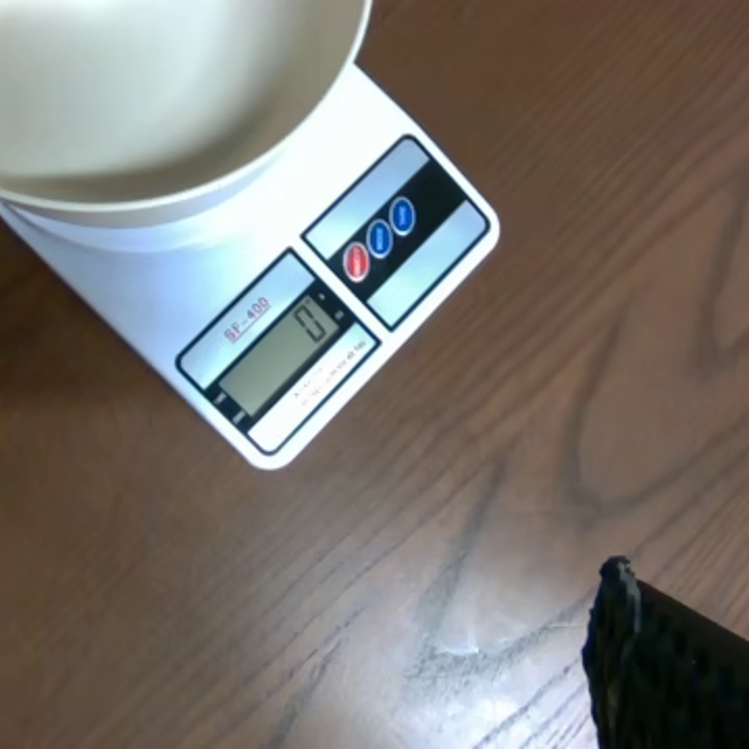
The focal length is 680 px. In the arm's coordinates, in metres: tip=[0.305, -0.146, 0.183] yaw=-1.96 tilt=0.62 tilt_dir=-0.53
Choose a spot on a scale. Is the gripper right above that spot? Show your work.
Scale: at (265, 294)
Spot straight below the gripper: (242, 528)
Error right in the picture ≈ 0.007 m
Error up in the picture ≈ 0.094 m
Picture right, in the arm's axes = (cos(yaw), sin(yaw)) = (cos(-1.96), sin(-1.96)) = (-0.379, -0.925)
Picture up, in the arm's axes = (-sin(yaw), cos(yaw)) = (0.925, -0.379)
Move = error right · picture right + error up · picture up = 0.007 · (-0.379, -0.925) + 0.094 · (0.925, -0.379) = (0.084, -0.042) m
Target = tip + move = (0.305, -0.146) + (0.084, -0.042) = (0.389, -0.188) m
Length of the move = √(0.084² + (-0.042)²) = 0.094 m
Lined up (within 0.02 m)? 0.094 ≥ 0.02, so no
